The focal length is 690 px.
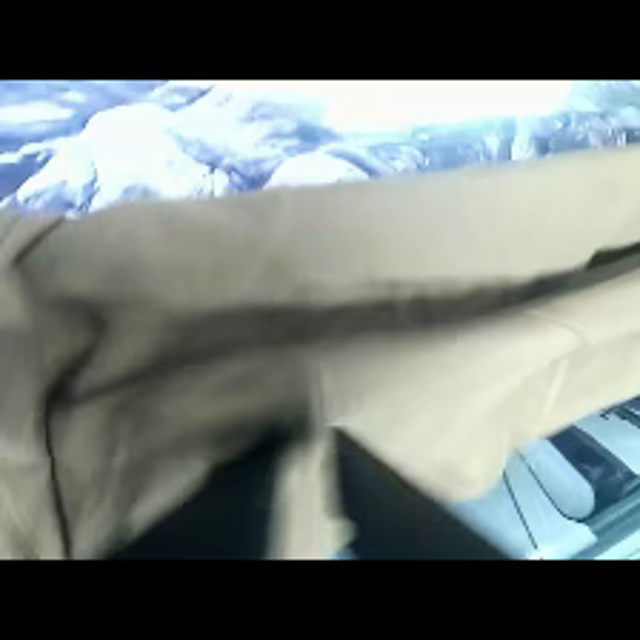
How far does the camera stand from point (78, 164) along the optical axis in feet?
0.645

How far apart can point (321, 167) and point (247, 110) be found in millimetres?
35

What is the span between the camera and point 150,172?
0.683ft

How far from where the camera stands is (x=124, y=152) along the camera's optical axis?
202mm

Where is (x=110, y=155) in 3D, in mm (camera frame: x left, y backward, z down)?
(55, -200, -51)

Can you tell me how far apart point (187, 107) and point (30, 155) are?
0.048m

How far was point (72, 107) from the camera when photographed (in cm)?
19.0

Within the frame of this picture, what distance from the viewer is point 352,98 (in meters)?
0.234

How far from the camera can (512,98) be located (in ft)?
0.886

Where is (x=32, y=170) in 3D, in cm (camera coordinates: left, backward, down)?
(7.4, -19.1, -4.5)

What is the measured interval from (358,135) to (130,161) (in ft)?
0.270

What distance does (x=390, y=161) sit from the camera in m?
0.252

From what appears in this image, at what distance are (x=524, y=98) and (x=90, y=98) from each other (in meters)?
0.171

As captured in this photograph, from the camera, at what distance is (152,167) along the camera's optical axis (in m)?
0.208

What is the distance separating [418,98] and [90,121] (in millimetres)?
118

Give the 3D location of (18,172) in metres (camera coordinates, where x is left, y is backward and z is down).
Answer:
(0.077, -0.189, -0.044)

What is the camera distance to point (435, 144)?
0.850ft

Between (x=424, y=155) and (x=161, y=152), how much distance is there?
103 mm
